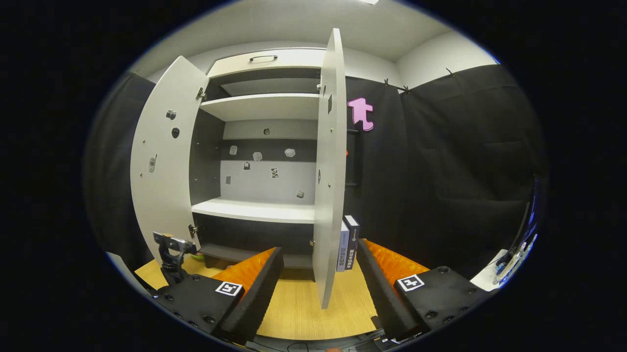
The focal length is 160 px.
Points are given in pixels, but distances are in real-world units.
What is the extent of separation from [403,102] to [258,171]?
127.1 cm

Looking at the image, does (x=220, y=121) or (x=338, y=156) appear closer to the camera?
(x=338, y=156)

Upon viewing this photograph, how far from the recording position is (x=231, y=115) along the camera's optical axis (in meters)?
0.62

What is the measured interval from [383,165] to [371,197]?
0.873 ft

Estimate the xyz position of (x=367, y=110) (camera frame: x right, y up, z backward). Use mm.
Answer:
(385, 575, -997)

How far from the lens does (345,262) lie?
2.100ft

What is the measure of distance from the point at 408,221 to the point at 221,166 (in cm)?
129.9

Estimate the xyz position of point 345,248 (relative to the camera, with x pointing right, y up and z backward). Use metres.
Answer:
(0.137, -0.342, -0.623)

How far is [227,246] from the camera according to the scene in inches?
22.13

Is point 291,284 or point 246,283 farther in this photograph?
point 291,284

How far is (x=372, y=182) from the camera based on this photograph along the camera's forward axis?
101.0cm

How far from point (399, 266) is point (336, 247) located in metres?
0.16

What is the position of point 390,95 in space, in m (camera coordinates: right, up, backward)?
(0.626, 0.788, -1.000)

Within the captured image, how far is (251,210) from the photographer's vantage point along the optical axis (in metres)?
0.54

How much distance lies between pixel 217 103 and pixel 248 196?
21.61 inches

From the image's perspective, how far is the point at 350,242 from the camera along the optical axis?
621 mm

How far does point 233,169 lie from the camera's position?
2.484ft

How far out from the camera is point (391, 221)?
40.37 inches

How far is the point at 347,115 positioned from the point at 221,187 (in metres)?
0.96

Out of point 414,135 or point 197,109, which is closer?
point 197,109

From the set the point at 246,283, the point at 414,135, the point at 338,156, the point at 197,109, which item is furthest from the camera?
the point at 414,135

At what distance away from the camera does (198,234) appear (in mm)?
478

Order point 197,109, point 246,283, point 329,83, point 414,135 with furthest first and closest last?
point 414,135 > point 197,109 > point 329,83 > point 246,283
